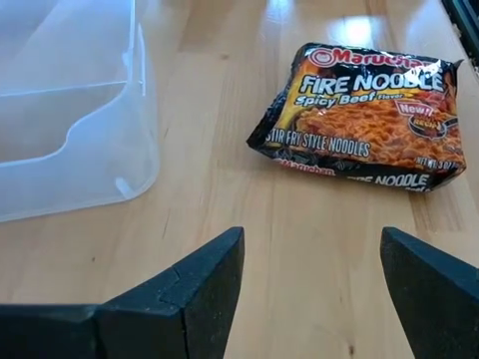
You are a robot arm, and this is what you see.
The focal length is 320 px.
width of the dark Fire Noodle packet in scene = 12.9cm
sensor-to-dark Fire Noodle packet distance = 21.6cm
